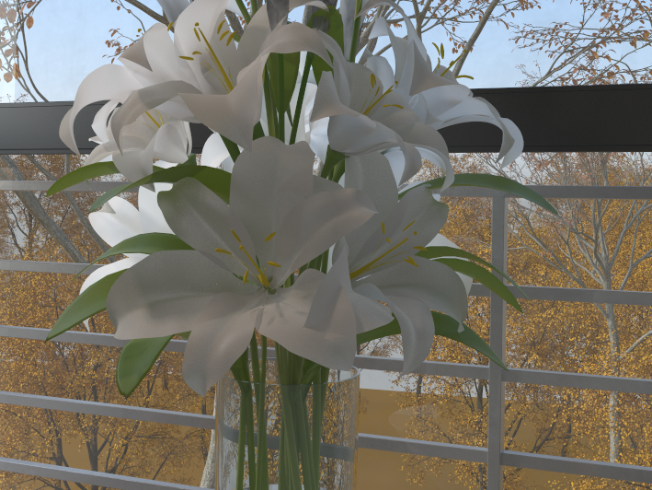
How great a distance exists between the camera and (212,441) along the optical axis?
14.5 meters

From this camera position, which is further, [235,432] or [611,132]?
[611,132]

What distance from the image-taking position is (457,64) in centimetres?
1295

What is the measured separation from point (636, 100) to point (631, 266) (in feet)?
108

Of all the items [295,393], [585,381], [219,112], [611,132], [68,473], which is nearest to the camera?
[219,112]

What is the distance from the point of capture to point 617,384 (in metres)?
4.49

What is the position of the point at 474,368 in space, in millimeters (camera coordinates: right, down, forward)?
(875, 728, 4848)

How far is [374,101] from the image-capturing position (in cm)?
73

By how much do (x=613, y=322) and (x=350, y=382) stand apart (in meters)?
32.4

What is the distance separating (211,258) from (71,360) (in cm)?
3853

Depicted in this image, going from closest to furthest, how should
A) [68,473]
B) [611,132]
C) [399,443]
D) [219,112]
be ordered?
1. [219,112]
2. [611,132]
3. [399,443]
4. [68,473]

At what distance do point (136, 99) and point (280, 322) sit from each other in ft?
0.71

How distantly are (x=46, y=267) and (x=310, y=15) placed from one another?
5.50 m

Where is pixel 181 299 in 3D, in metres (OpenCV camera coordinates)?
(-0.11, 0.04, 0.65)

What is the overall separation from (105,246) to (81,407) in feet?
27.8

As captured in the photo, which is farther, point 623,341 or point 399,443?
point 623,341

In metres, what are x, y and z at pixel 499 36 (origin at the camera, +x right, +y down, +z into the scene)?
(0.68, -0.81, 3.13)

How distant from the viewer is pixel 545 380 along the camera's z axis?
461 cm

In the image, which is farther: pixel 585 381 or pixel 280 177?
pixel 585 381

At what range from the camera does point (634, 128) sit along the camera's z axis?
1.11 metres

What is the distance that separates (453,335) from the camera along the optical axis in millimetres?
738

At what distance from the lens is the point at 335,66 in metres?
0.70

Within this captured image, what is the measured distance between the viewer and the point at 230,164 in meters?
1.03
